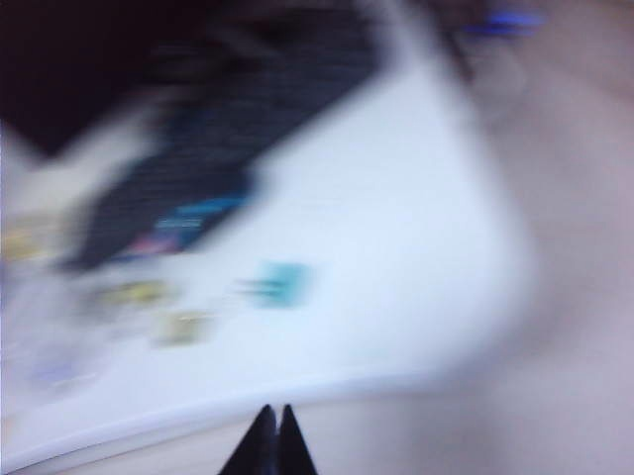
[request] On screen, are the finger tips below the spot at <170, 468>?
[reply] No.
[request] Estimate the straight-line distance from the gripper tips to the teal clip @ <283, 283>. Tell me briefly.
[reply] 179 mm from the fingertips.
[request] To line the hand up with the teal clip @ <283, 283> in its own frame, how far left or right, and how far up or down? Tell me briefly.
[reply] Go 18 mm to the left and 86 mm down.
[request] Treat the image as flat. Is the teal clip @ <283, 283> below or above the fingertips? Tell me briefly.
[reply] In the image, the teal clip @ <283, 283> is above the fingertips.
